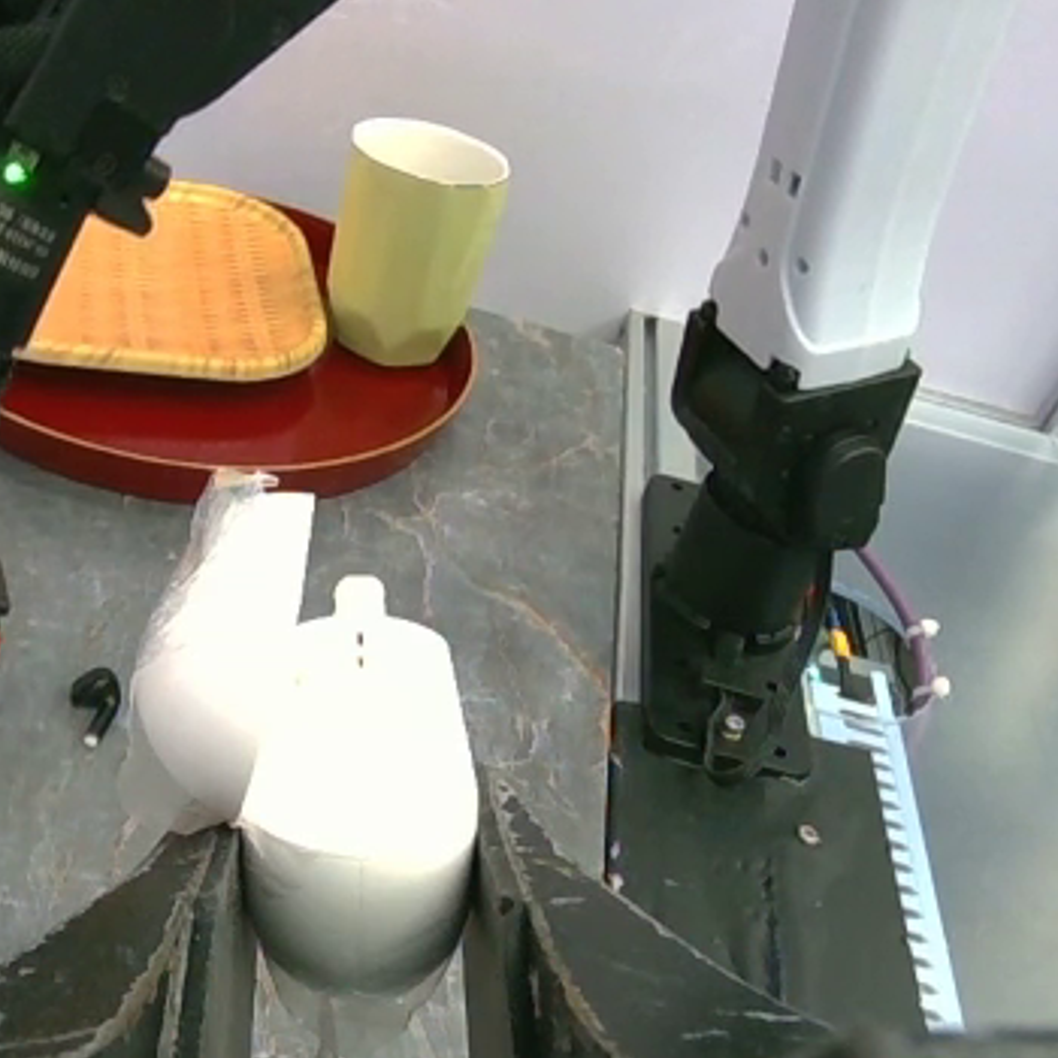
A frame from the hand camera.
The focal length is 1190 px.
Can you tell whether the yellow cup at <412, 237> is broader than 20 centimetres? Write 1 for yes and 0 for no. 0
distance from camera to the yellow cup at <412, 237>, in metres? It's roughly 0.599 metres from the lens.
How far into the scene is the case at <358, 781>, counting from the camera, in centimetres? Maybe 11.5 centimetres.
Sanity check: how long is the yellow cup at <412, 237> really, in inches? Roughly 5.0 inches.
